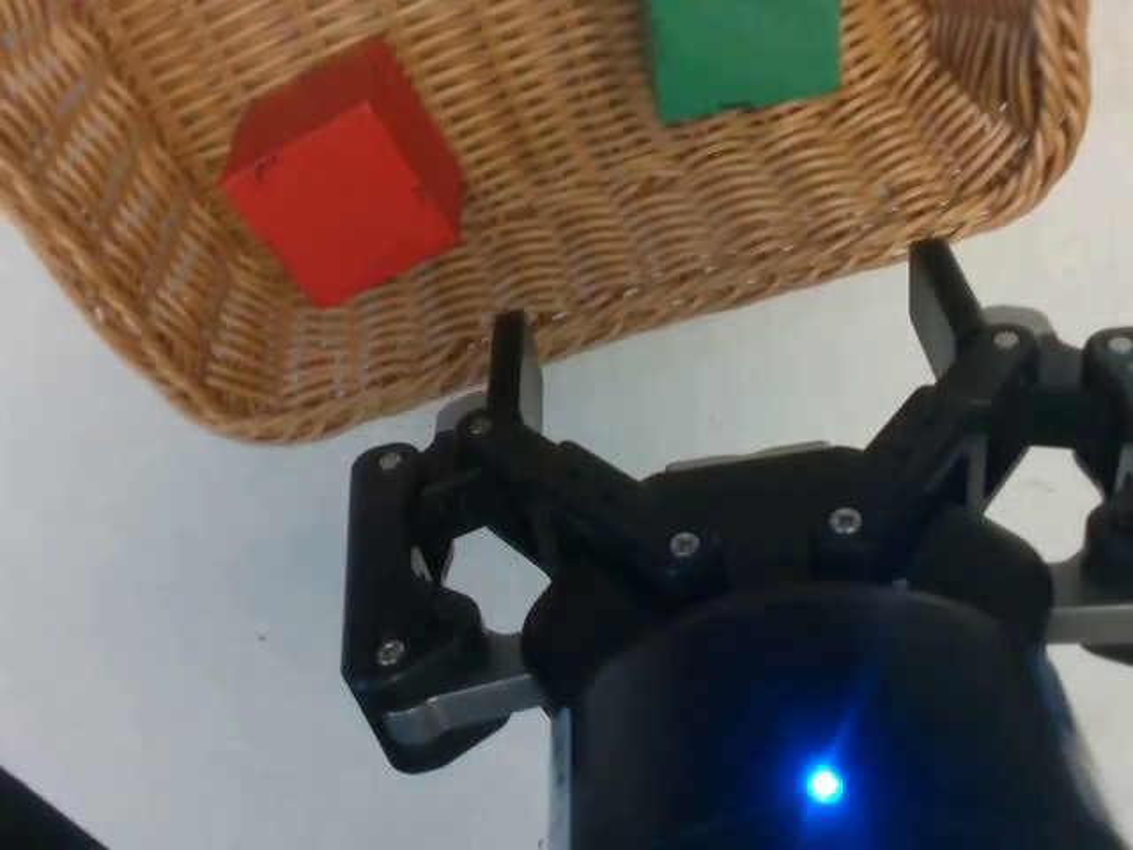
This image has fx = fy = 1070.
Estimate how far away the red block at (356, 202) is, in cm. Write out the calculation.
True size ≈ 6.7 cm
Opposite edges: (285, 86), (400, 274)
Size in pixels = √((400 − 285)² + (274 − 86)²) = 220 px
Distance from the camera = focal length × true size / size in pixels = 1070 × 6.7 / 220 = 32.6 cm
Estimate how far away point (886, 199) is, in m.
0.336
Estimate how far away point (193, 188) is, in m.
0.354
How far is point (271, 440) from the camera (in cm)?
36.5
